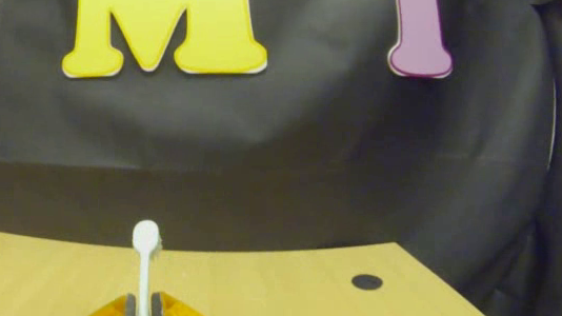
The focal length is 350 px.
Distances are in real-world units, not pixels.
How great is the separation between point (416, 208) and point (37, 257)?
0.717 meters

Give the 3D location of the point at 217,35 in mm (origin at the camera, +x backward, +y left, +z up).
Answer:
(-525, 95, 233)

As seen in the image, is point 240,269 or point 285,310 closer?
point 285,310

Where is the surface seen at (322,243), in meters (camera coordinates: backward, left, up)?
(-0.639, -0.090, -0.184)

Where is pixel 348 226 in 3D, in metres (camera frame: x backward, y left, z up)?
(-0.638, -0.139, -0.147)

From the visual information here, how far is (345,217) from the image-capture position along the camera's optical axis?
2.066ft

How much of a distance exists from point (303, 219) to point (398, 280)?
221 millimetres

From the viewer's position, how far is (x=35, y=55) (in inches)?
17.92

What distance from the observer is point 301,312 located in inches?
16.38

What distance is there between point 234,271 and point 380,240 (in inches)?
12.45

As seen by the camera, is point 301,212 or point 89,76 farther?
point 301,212

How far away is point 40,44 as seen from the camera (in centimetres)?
45.6

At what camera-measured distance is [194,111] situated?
531 millimetres

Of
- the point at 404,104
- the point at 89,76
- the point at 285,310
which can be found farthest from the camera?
the point at 404,104

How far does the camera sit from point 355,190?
61.5cm

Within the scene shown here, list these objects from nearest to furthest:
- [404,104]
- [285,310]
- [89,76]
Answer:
[285,310] → [89,76] → [404,104]

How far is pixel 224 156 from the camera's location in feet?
1.809

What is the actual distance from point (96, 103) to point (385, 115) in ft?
1.665

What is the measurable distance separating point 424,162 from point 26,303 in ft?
2.317

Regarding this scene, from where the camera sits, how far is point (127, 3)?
491 millimetres

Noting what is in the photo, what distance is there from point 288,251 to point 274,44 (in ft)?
1.374

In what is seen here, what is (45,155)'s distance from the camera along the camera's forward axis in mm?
475
